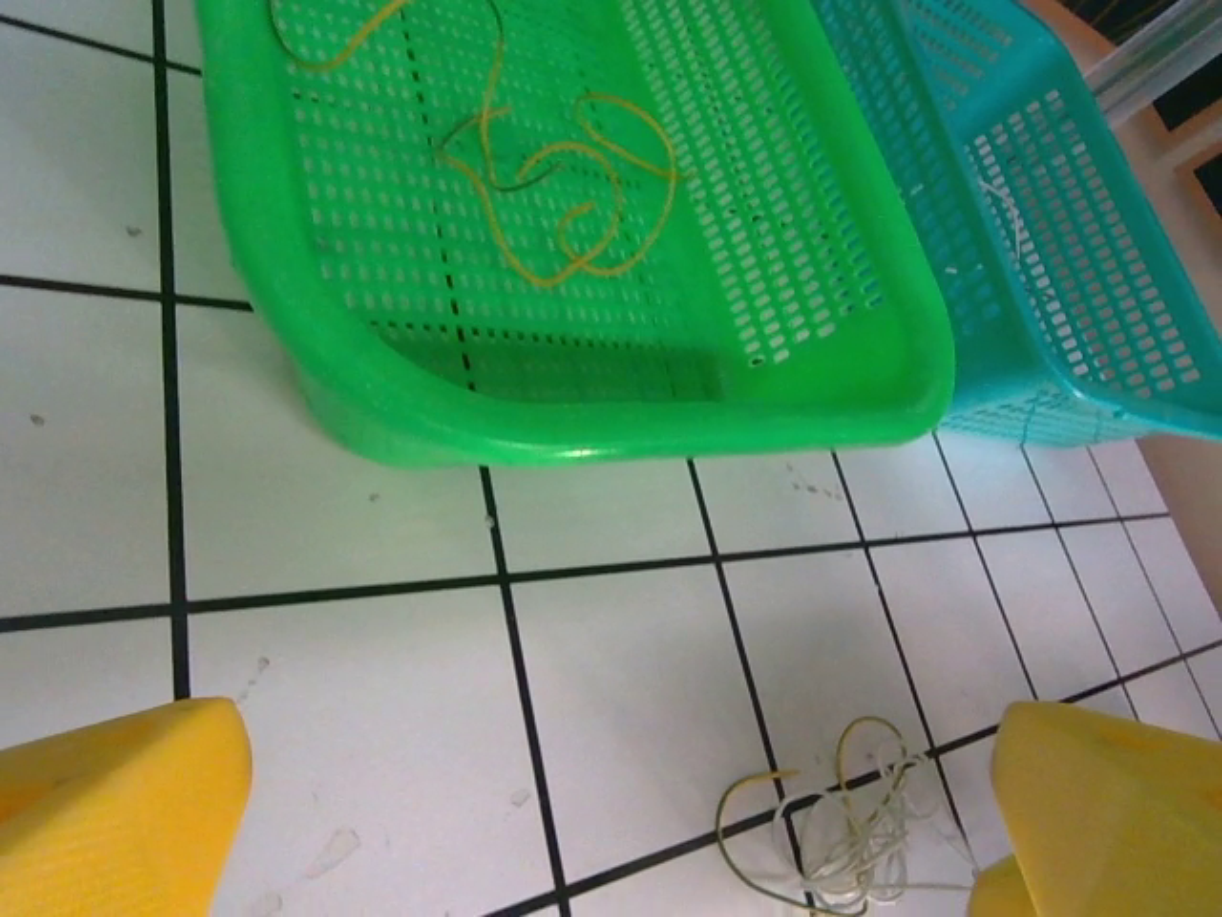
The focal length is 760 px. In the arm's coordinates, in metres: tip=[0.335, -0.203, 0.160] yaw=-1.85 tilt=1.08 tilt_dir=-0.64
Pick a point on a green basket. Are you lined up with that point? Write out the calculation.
Green basket: pixel (631, 411)
Where the gripper would land if lowered vertically: (312, 815)
Error right in the image ≈ 0.038 m
Error up in the image ≈ 0.089 m
Image right, in the arm's axes = (cos(yaw), sin(yaw)) = (cos(-1.85), sin(-1.85)) = (-0.276, -0.961)
Image up, in the arm's axes = (-sin(yaw), cos(yaw)) = (0.961, -0.276)
Move = error right · image right + error up · image up = 0.038 · (-0.276, -0.961) + 0.089 · (0.961, -0.276) = (0.075, -0.061) m
Target = tip + move = (0.335, -0.203) + (0.075, -0.061) = (0.410, -0.264) m
Distance to move = √(0.075² + (-0.061)²) = 0.097 m
Lined up (within 0.02 m)? 0.097 ≥ 0.02, so no
